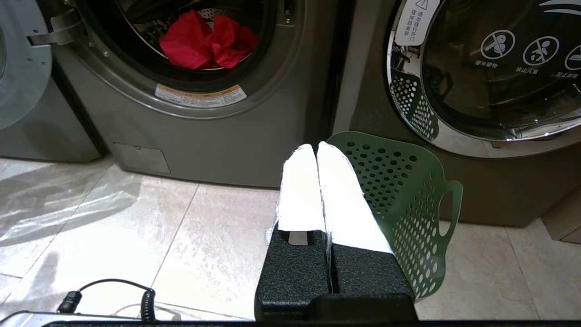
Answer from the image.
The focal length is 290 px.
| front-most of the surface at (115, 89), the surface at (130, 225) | the surface at (115, 89) |
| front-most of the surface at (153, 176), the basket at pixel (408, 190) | the basket at pixel (408, 190) |
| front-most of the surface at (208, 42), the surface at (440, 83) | the surface at (440, 83) |
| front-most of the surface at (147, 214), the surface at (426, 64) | the surface at (426, 64) |
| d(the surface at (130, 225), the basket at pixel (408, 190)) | 82 cm |
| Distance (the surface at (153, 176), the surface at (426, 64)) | 90 cm |
